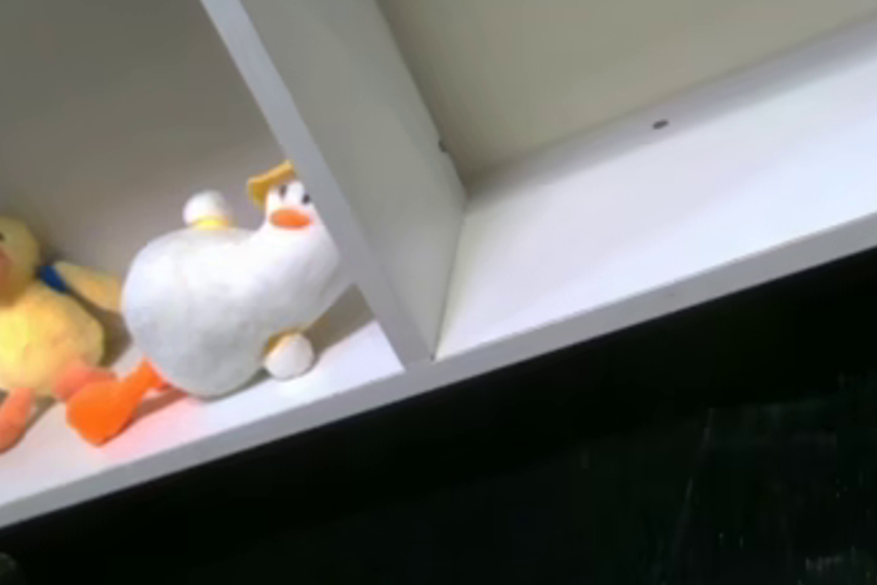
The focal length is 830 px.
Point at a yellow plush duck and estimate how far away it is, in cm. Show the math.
Position in the image: (29, 325)
Edges: (27, 430), (31, 235)
Apparent size = √((31 - 27)² + (430 - 235)²) = 195 px
Real size ≈ 11.3 cm
Depth = focal length · real size / apparent size = 830 · 11.3 / 195 = 48.1 cm
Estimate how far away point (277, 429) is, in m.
0.349
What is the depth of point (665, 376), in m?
0.400
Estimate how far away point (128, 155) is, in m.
0.475
